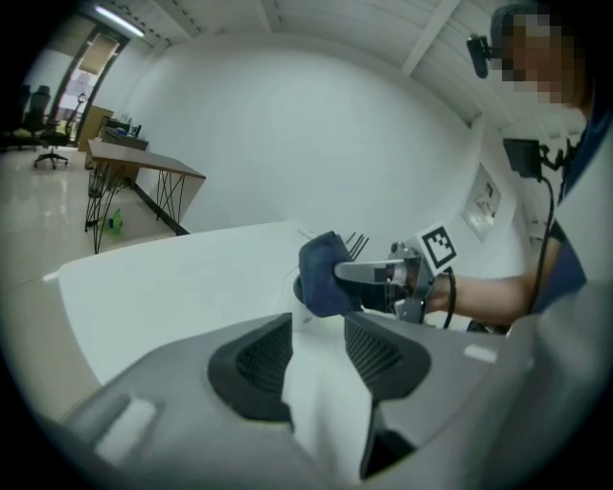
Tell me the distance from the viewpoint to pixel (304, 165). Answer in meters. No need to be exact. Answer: 1.06 m
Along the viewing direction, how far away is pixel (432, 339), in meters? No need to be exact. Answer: 0.05 m
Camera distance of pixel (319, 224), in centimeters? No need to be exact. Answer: 116 cm
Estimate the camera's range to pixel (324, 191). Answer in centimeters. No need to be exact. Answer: 109 cm
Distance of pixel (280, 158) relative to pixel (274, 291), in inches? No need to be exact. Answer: 43 in
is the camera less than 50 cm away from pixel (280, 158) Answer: no
